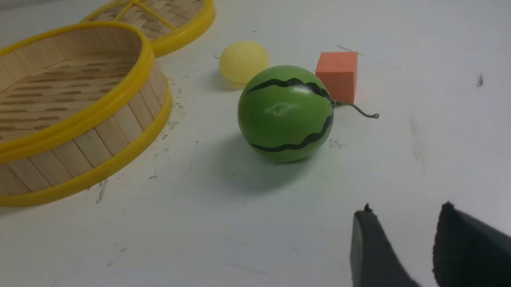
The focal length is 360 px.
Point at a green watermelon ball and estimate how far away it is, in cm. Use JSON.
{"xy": [284, 105], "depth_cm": 25.6}
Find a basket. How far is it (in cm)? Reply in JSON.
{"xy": [173, 21], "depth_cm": 49.8}
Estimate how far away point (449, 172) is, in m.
0.270
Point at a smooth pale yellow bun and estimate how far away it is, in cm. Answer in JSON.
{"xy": [244, 58], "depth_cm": 38.0}
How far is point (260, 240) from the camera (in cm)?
25.5
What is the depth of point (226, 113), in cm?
36.9
